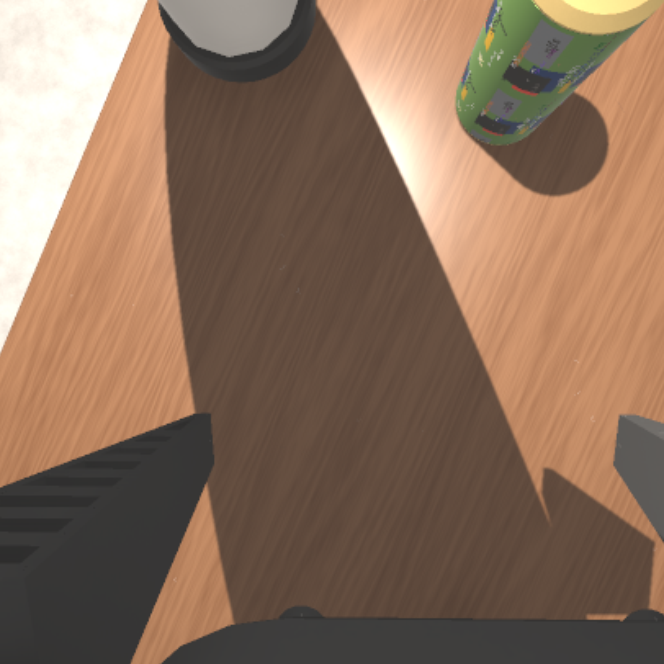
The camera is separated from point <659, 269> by 27.2 cm.
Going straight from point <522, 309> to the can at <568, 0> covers 17.3 cm.
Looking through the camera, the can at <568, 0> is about 14.1 cm away.
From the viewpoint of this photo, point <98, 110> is 94.8 cm away.
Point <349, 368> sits 29.5 cm from the camera.
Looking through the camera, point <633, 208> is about 27.0 cm away.
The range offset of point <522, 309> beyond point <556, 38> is 12.9 cm.
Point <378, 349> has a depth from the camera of 29.2 cm.
